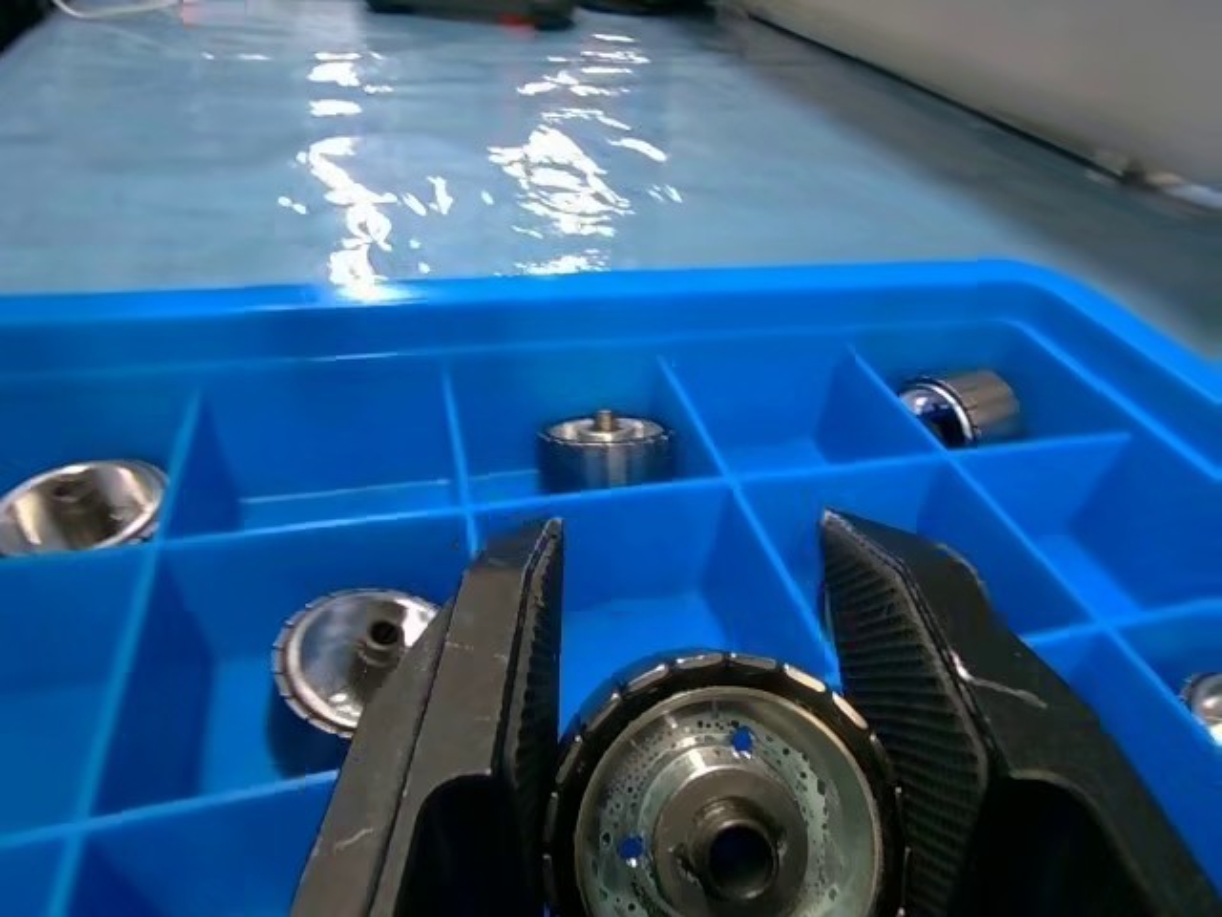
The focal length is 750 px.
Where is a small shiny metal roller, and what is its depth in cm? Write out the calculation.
Position in the image: (600, 449)
Endpoints: (540, 453), (673, 444)
Span in pixels = √((673 - 540)² + (453 - 444)²) = 133 px
Real span ≈ 3.2 cm
Depth = focal length · real span / span in pixels = 750 · 3.2 / 133 = 18.0 cm
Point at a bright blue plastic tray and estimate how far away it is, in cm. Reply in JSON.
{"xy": [367, 476], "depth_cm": 18.3}
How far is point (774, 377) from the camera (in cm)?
20.5
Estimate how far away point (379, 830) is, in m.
0.056
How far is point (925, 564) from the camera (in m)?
0.079
